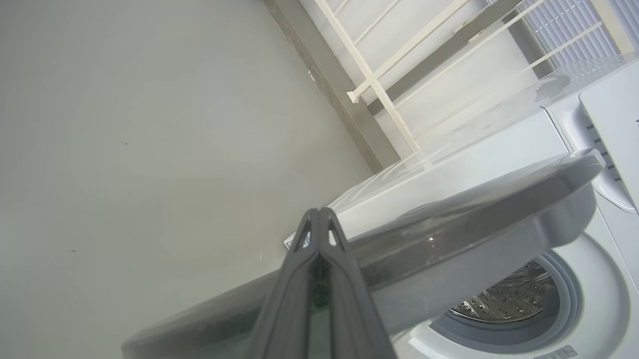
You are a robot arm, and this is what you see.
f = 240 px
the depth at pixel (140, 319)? 50.1 cm.
